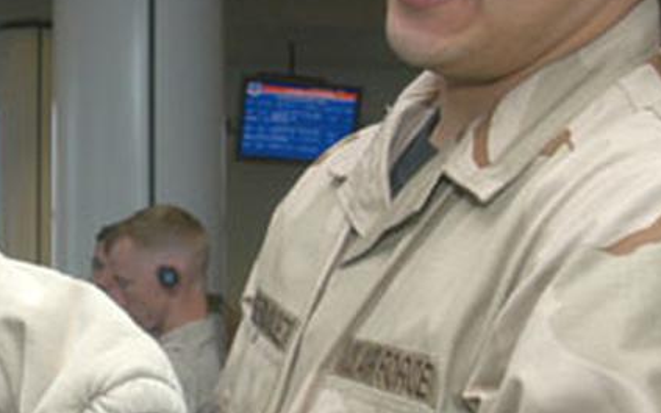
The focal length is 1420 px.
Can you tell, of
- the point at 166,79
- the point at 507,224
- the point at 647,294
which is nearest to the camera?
the point at 647,294

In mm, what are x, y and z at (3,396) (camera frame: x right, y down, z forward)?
(-312, 182, 1331)

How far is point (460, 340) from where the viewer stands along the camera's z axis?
46.3 inches

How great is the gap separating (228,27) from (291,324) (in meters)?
10.2

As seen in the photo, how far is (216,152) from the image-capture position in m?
6.24

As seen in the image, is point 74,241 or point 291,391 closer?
point 291,391

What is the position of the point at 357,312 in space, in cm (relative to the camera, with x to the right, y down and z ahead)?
(2, 10, 131)

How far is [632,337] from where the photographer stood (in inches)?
39.2

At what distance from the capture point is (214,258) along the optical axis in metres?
6.62

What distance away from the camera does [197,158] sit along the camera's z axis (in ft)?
19.9

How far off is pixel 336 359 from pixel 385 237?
5.0 inches

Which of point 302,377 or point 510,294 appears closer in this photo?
point 510,294

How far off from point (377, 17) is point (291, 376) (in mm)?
9455

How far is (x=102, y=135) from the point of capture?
234 inches

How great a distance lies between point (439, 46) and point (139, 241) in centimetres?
303

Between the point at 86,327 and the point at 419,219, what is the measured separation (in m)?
0.33

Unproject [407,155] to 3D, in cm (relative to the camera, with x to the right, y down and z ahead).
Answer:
(8, -5, 154)

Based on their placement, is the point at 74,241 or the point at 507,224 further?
the point at 74,241

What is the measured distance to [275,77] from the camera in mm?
12331

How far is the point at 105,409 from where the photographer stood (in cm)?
126

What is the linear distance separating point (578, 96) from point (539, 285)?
27 cm

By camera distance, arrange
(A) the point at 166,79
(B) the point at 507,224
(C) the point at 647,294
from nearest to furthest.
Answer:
(C) the point at 647,294
(B) the point at 507,224
(A) the point at 166,79

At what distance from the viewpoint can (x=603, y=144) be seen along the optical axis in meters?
1.16
